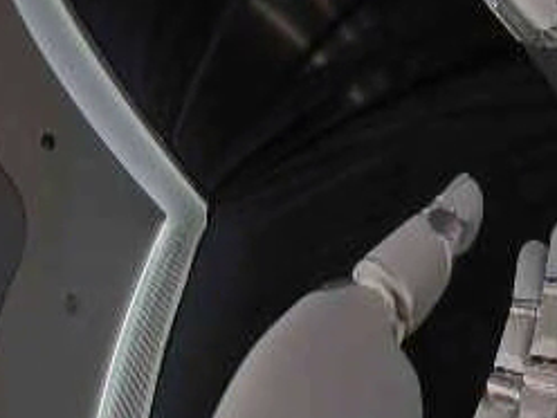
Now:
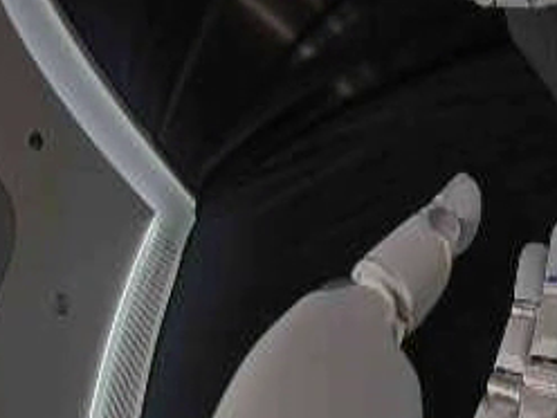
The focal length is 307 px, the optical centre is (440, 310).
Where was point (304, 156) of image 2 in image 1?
[316, 163]
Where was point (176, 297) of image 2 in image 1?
[186, 300]
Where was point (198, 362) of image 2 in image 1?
[207, 366]
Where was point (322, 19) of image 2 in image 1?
[335, 26]
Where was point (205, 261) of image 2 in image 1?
[216, 265]
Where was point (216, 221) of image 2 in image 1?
[228, 225]
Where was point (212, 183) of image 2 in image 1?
[225, 187]
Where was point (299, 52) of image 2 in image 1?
[312, 60]
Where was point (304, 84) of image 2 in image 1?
[317, 91]
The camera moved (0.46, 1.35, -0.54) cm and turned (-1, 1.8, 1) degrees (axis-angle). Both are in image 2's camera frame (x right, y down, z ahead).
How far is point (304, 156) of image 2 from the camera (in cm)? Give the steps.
Same point in image 1: (316, 163)
Lens distortion: too large to triangulate
Depth ≈ 148.5 cm
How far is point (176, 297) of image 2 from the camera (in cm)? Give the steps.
Same point in image 1: (186, 300)
Lens distortion: too large to triangulate
Depth ≈ 147.7 cm
